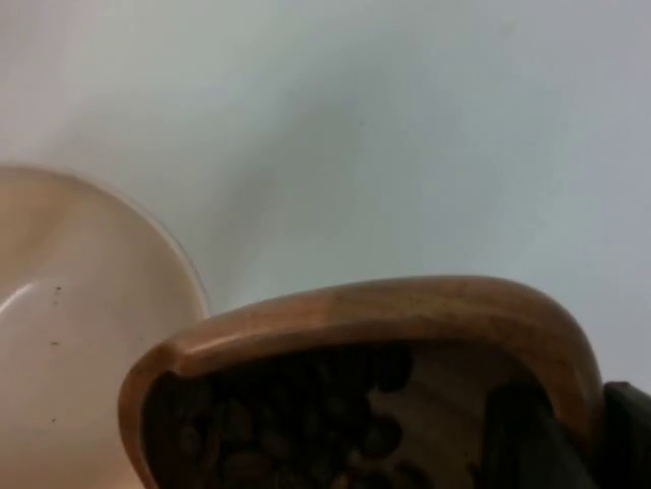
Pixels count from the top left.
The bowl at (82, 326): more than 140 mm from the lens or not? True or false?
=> True
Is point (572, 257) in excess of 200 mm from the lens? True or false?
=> True
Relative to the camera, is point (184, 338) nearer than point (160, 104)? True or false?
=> True
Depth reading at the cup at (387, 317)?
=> 117 mm
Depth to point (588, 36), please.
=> 411 mm
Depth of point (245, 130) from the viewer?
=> 366 mm
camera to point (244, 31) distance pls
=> 374 mm
